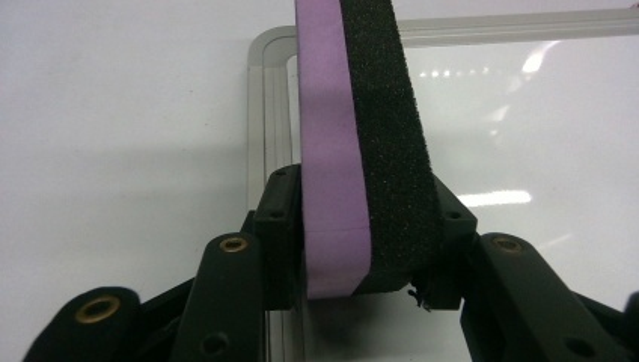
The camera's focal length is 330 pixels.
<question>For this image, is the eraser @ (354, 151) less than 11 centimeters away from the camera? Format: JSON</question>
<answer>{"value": true}</answer>
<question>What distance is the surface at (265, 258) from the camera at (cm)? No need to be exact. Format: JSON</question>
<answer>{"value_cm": 7}</answer>
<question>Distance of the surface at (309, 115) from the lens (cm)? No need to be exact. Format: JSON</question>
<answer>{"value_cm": 7}</answer>
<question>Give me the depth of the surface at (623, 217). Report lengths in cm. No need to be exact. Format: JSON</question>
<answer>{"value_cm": 12}</answer>
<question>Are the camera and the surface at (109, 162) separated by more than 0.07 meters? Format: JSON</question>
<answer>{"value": true}</answer>
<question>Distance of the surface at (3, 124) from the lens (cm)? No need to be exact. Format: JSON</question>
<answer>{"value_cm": 15}</answer>
